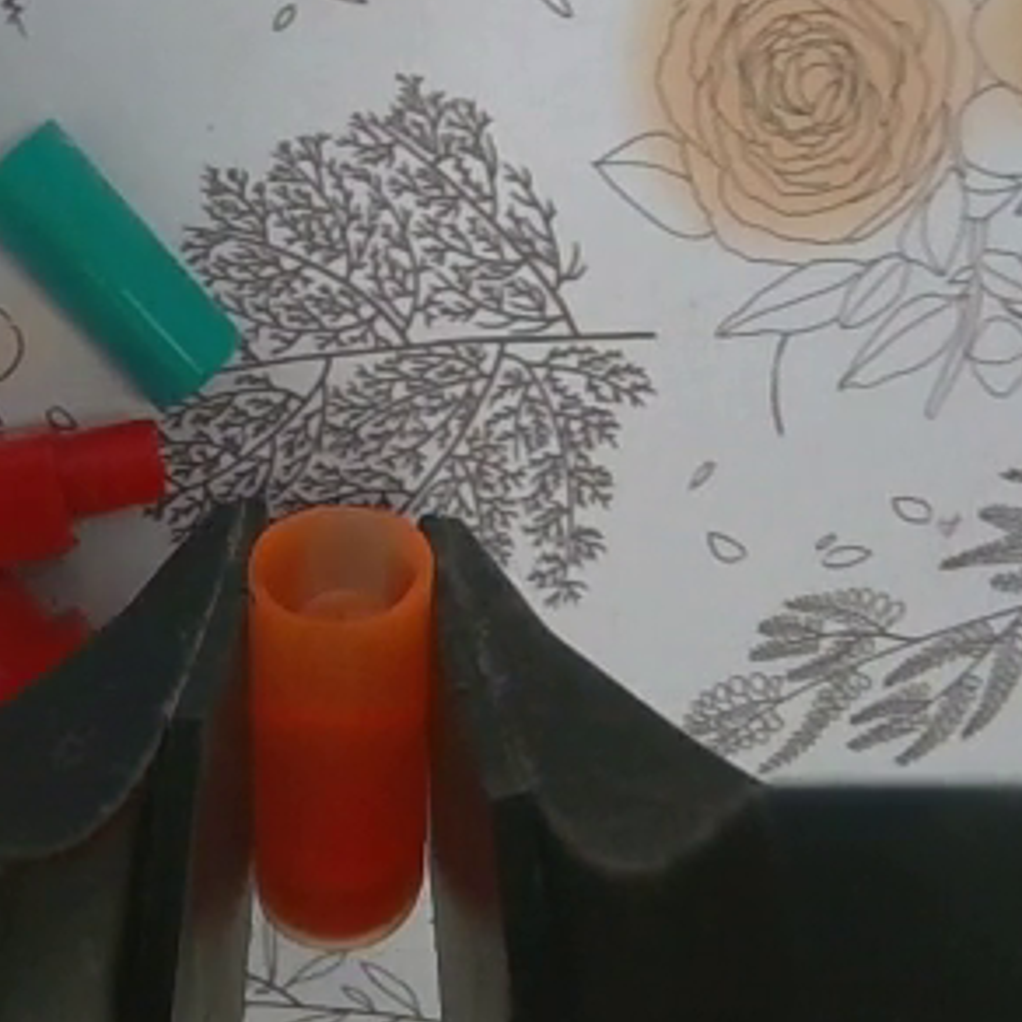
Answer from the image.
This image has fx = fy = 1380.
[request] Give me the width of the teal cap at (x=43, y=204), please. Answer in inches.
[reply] 0.5 in
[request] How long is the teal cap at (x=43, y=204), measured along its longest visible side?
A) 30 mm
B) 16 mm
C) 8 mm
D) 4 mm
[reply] A
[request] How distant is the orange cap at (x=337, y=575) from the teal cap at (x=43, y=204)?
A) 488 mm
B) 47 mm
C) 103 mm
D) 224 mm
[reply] B
